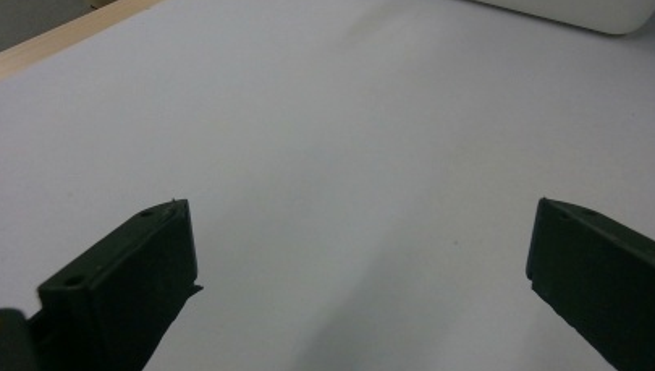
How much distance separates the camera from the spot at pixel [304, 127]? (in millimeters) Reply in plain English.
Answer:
Looking through the camera, the spot at pixel [304, 127] is about 240 millimeters away.
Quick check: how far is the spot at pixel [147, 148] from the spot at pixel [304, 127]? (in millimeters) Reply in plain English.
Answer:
The 3D distance between the spot at pixel [147, 148] and the spot at pixel [304, 127] comes to 105 millimeters.
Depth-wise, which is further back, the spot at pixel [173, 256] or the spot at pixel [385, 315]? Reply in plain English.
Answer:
Of the two, the spot at pixel [173, 256] and the spot at pixel [385, 315], the farther is the spot at pixel [385, 315].
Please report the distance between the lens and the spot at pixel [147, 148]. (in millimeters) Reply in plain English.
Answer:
In this image, the depth of the spot at pixel [147, 148] is roughly 234 millimeters.
